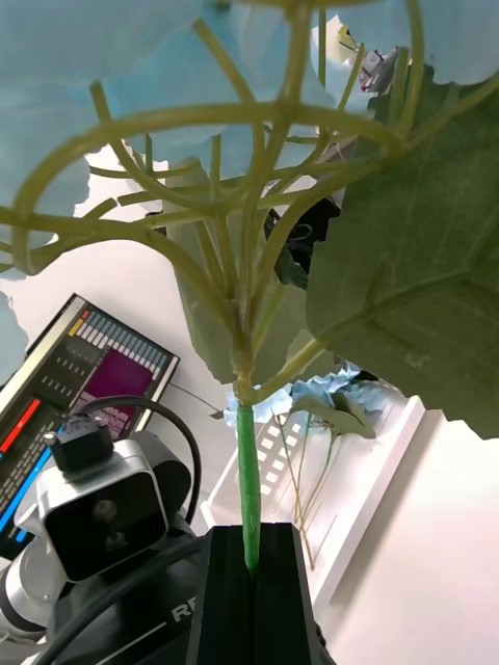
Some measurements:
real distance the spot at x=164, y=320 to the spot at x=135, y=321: 0.149m
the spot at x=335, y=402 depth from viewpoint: 0.653m
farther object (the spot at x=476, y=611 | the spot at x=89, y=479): The spot at x=476, y=611
